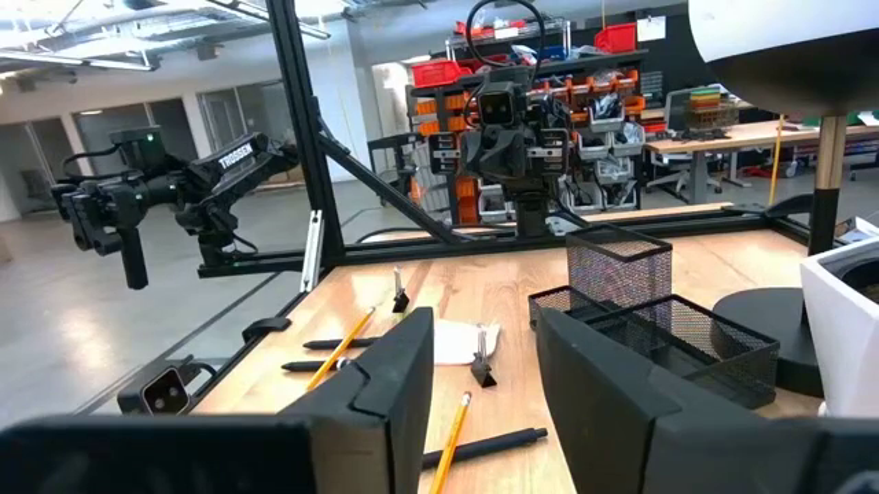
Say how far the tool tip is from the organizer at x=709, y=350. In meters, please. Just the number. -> 0.380
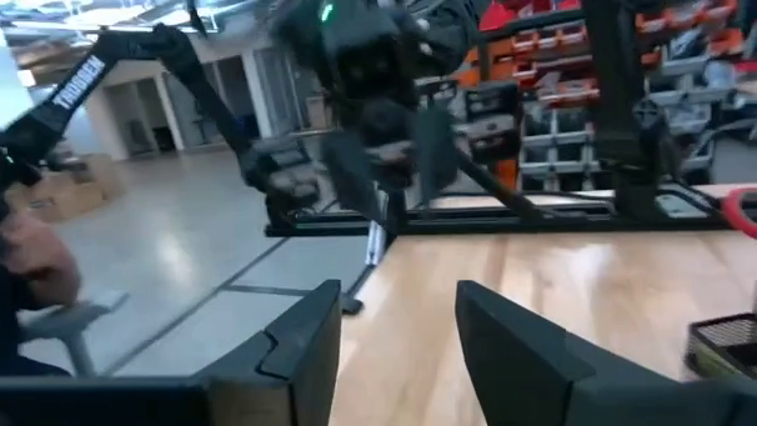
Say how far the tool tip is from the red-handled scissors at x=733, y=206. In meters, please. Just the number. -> 0.329
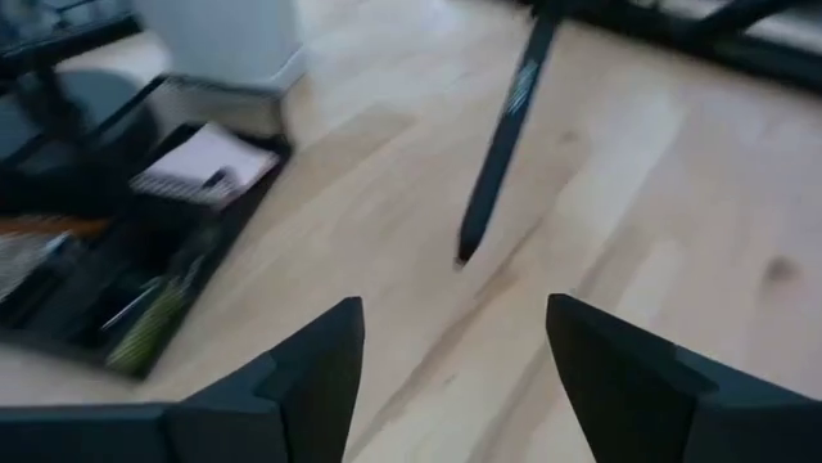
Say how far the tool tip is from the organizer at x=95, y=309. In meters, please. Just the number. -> 0.222
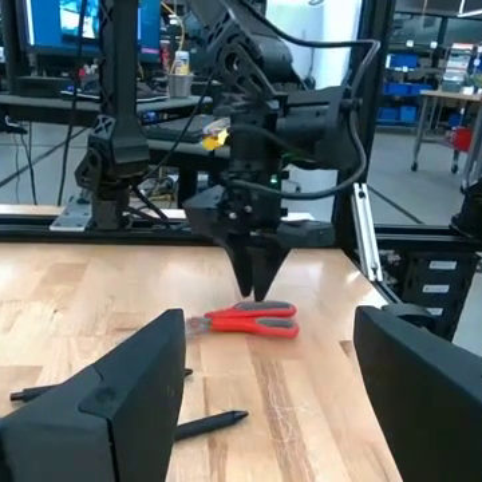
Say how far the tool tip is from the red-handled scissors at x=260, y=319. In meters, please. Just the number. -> 0.351
